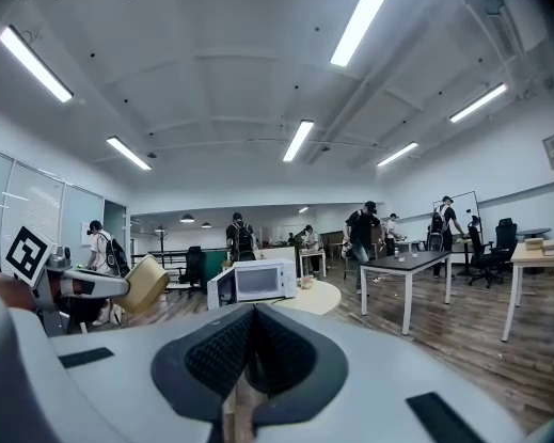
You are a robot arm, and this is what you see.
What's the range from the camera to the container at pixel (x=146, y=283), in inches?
Approximately 8.2 in.
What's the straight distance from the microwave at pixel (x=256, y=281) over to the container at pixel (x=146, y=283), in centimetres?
Approximately 101.1 cm.
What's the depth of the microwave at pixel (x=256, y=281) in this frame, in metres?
Approximately 1.157 m.
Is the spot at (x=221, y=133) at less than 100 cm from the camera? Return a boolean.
False
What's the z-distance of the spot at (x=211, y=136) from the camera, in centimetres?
Approximately 353.9 cm.
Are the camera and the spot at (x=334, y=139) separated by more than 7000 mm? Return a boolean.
False
